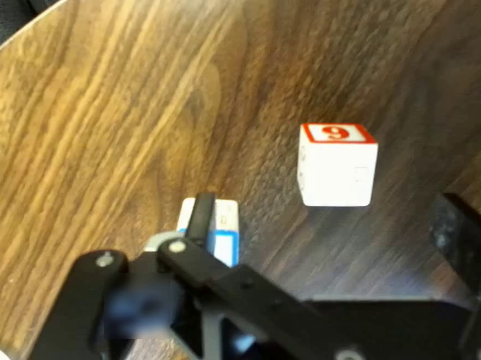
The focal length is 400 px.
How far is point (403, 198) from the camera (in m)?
0.22
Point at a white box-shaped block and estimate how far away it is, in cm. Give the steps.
Pixel: (338, 149)
Edge pixels: (337, 123), (337, 206)
Size in pixels = 206 - 123 = 83 px
Physical size ≈ 3.9 cm
Depth = focal length · physical size / size in pixels = 400 · 3.9 / 83 = 18.8 cm
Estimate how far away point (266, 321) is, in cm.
8.0
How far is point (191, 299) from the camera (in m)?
0.10
